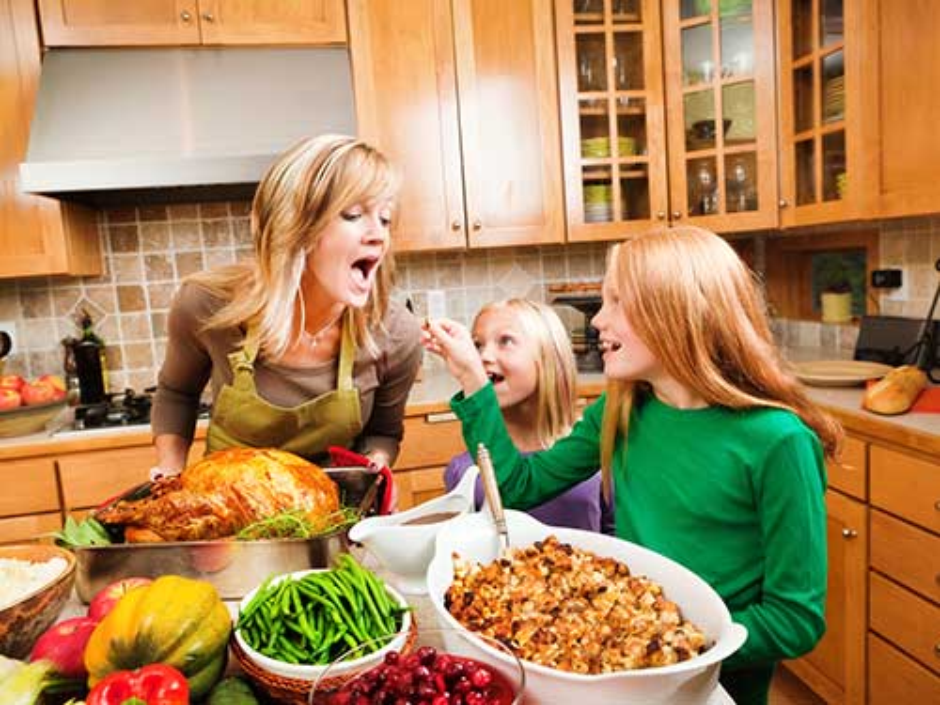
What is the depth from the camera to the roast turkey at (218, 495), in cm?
94.3
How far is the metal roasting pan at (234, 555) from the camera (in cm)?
84.5
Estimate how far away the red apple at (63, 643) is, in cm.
68.4
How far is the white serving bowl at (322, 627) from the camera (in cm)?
64.0
